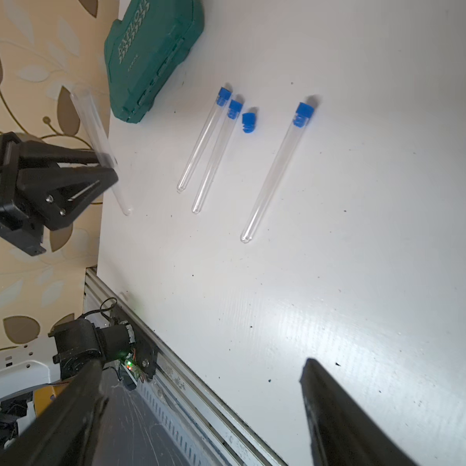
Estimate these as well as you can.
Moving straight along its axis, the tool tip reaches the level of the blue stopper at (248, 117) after 29 cm.
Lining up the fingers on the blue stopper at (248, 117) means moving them 6 cm to the right and 6 cm up.
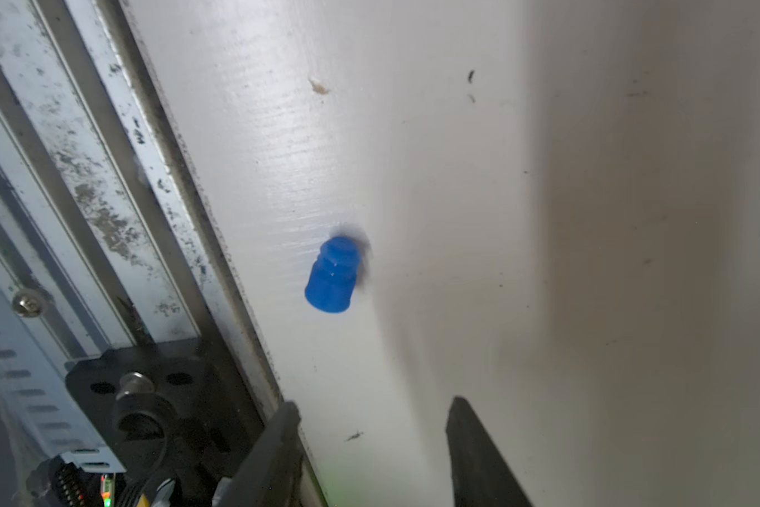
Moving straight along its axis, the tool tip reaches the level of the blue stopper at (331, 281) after 4 cm.
